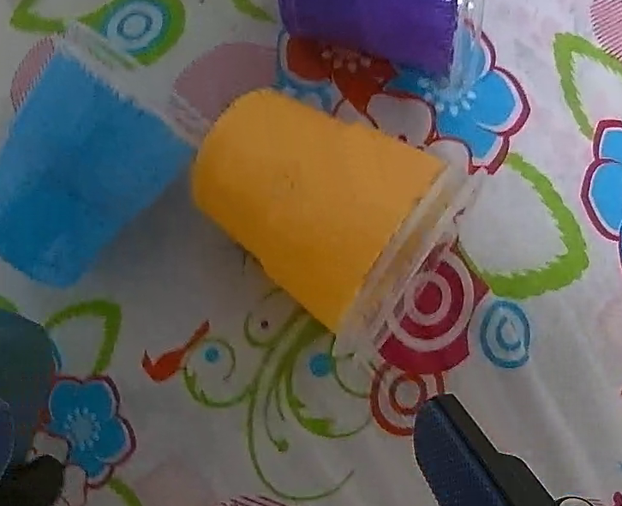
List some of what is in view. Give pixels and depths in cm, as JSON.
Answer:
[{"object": "blue cup", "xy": [80, 174], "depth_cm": 15.8}, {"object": "orange cup", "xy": [319, 217], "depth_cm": 15.0}]

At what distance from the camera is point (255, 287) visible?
208mm

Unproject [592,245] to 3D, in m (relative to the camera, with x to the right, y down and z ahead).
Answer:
(0.130, -0.003, 0.218)

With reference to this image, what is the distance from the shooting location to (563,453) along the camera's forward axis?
0.20 metres

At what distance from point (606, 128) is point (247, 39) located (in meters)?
0.18

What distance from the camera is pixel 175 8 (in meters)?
0.24

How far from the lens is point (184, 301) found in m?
0.21

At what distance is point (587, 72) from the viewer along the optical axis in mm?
238

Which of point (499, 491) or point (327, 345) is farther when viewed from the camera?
point (327, 345)

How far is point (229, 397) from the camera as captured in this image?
199 millimetres

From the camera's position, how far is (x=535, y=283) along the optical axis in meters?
0.21

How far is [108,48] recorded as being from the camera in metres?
0.23

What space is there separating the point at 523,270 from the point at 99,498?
0.658 feet

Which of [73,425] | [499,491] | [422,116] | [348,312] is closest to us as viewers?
[499,491]

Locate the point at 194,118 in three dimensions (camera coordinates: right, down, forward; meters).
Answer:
(-0.050, -0.059, 0.223)

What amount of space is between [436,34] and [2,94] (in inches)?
8.09

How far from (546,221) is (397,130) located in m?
0.08

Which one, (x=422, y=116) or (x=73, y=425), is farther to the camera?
(x=422, y=116)
